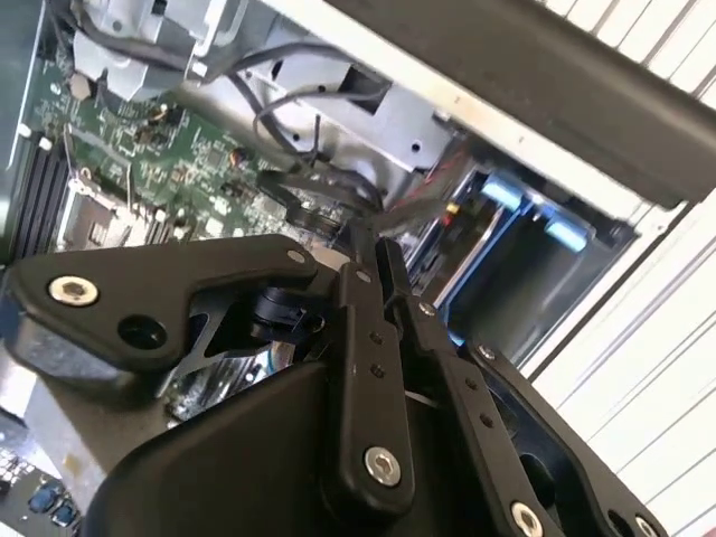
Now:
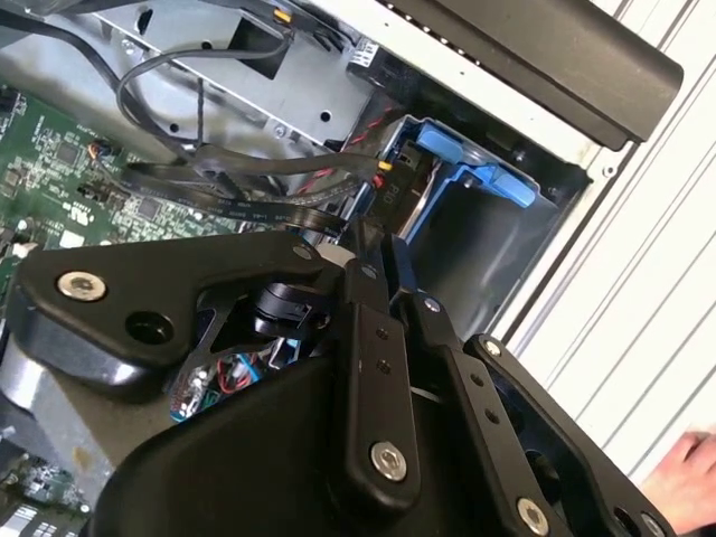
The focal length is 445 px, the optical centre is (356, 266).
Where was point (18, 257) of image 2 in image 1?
[177, 239]
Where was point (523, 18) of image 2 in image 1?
[581, 93]
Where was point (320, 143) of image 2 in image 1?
[410, 169]
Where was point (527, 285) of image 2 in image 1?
[571, 320]
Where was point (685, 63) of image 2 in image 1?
out of view
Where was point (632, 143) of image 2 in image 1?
[687, 203]
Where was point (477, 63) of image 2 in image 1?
[539, 132]
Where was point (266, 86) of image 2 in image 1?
[368, 121]
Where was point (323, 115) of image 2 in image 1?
[414, 146]
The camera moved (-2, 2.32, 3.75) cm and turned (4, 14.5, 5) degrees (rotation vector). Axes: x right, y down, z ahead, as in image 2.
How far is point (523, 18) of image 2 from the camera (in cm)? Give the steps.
Same point in image 1: (581, 93)
Lens distortion: small
With the camera's turn undone = (581, 93) rotated by (-4, -14.5, -5) degrees = (437, 128)
Disparity in y = 128 - 18 = 110 px
Pixels from centre = 128 - 266 = -138 px
Depth = (focal length · move down - pixels from centre · move ahead) / disparity = (445 · 2.32 - (-138) · 3.75) / 110 = (1032.4 - (-517.5)) / 110 = 1549.9 / 110 = 14.1 cm
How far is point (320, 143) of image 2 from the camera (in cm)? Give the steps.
Same point in image 1: (410, 169)
Lens distortion: small
With the camera's turn undone = (410, 169) rotated by (-4, -14.5, -5) degrees = (290, 202)
Disparity in y = 202 - 143 = 59 px
Pixels from centre = 202 - 266 = -64 px
Depth = (focal length · move down - pixels from centre · move ahead) / disparity = (445 · 2.32 - (-64) · 3.75) / 59 = (1032.4 - (-240)) / 59 = 1272.4 / 59 = 21.6 cm
